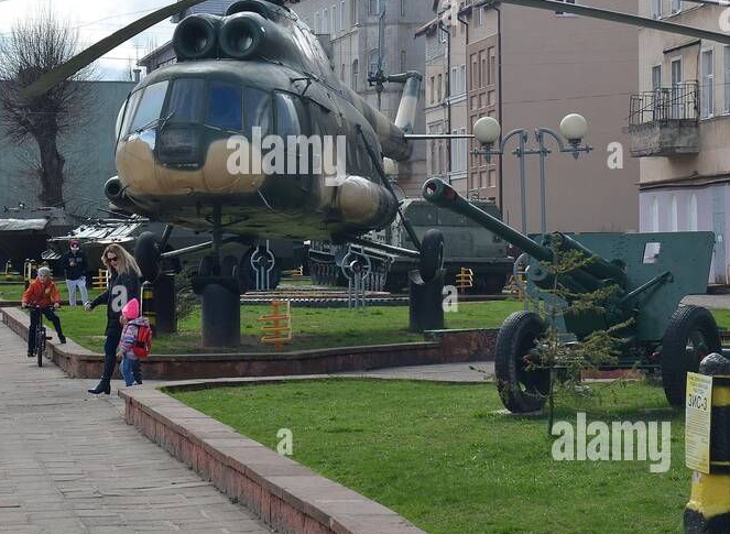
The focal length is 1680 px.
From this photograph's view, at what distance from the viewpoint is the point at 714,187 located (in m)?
45.8

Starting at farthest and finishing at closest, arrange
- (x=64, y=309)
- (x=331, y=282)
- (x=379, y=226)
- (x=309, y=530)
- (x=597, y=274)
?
(x=331, y=282) > (x=64, y=309) > (x=379, y=226) > (x=597, y=274) > (x=309, y=530)

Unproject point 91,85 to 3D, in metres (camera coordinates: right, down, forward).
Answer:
(-12.86, -8.56, 78.67)

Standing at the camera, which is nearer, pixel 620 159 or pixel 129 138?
pixel 129 138

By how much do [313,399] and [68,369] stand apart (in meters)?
6.41

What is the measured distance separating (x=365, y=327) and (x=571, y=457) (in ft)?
54.5

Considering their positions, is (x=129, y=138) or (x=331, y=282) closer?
(x=129, y=138)

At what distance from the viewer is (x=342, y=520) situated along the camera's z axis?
325 inches

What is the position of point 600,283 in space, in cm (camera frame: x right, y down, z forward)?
(201, 14, 1454)

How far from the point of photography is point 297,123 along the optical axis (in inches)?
838

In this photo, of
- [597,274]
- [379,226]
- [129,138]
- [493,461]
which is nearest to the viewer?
[493,461]

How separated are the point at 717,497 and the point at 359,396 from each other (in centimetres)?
854

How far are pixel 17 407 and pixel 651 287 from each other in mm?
6843

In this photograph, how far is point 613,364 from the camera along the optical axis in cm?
1306

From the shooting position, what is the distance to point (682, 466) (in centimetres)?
1066

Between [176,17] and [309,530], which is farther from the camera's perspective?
[176,17]

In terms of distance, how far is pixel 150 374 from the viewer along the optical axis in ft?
65.4

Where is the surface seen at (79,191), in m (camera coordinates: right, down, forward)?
(-13.08, -3.48, 76.71)

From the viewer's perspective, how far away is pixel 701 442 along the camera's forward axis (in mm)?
7856

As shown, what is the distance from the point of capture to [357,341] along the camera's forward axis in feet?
79.5

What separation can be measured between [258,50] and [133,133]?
190 cm

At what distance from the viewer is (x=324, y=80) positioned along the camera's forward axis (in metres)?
23.1

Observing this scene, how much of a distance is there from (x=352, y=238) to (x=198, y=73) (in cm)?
527
